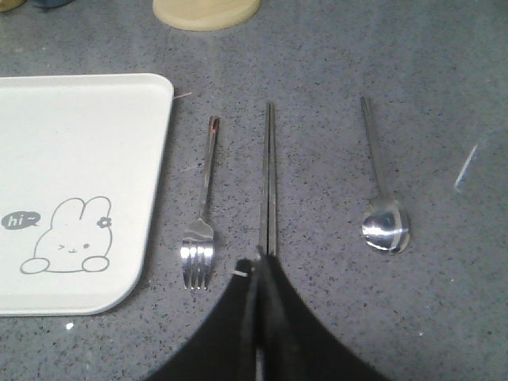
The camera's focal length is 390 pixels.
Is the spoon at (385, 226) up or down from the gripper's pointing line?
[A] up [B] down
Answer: B
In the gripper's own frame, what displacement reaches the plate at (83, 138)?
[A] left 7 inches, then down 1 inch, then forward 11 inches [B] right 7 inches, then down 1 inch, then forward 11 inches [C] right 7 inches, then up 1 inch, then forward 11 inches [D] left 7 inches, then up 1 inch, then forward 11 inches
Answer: A
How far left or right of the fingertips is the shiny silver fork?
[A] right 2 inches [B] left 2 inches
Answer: B
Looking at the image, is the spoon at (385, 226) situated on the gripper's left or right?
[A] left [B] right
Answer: B
